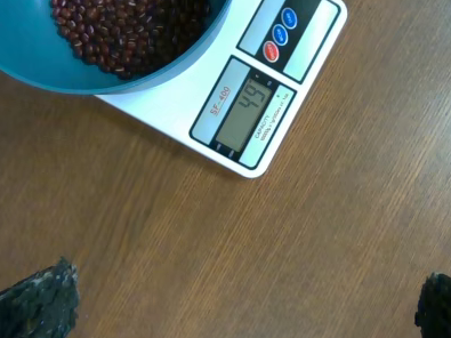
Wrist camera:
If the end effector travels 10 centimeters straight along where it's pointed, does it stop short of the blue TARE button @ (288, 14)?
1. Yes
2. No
1.
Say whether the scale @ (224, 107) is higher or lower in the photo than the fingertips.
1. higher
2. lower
1.
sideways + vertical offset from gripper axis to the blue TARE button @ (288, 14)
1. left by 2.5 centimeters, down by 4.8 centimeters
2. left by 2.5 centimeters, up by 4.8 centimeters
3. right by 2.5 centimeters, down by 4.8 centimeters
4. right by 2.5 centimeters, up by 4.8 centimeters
4.
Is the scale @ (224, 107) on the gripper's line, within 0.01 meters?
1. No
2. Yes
1.
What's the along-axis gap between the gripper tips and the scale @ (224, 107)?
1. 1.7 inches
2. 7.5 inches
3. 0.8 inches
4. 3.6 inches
2.
